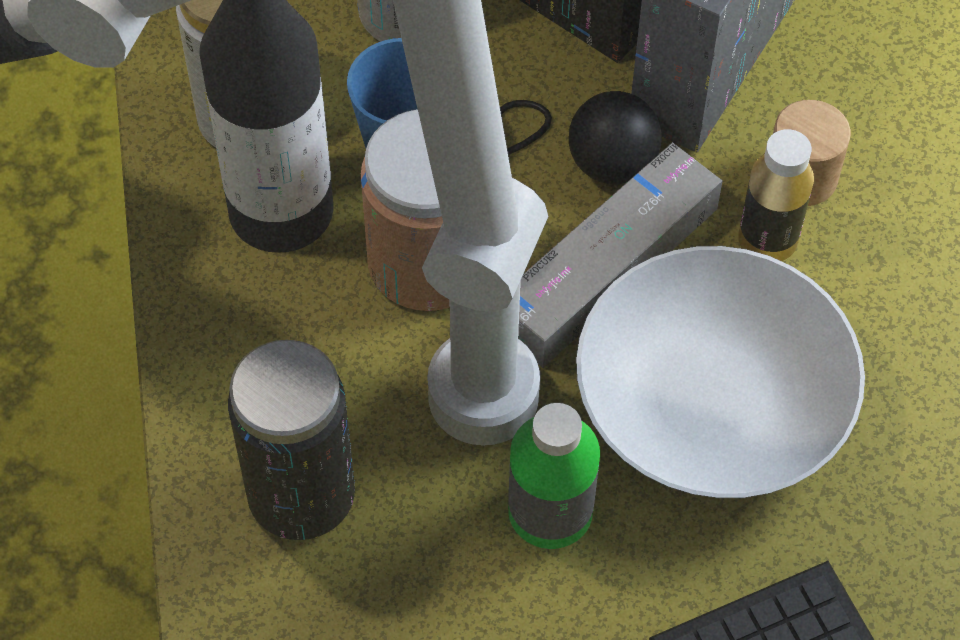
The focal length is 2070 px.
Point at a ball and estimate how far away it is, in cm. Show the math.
Pixel: (614, 136)
Edge pixels: (578, 166), (648, 105)
Apparent size = sqrt((648 - 578)^2 + (166 - 105)^2) = 93 px
Physical size: about 6.6 cm
Depth = focal length * physical size / apparent size = 2070 * 6.6 / 93 = 146.9 cm
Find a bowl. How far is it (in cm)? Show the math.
Pixel: (720, 371)
Edge pixels: (577, 372), (863, 372)
Apparent size = 863 - 577 = 286 px
Physical size: about 19.1 cm
Depth = focal length * physical size / apparent size = 2070 * 19.1 / 286 = 138.2 cm
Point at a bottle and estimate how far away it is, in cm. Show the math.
Pixel: (553, 477)
Edge pixels: (509, 473), (596, 478)
Apparent size = sqrt((596 - 509)^2 + (478 - 473)^2) = 87 px
Physical size: about 5.5 cm
Depth = focal length * physical size / apparent size = 2070 * 5.5 / 87 = 130.9 cm
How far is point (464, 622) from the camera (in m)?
1.335
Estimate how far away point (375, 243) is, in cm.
140.3
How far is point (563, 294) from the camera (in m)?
1.416
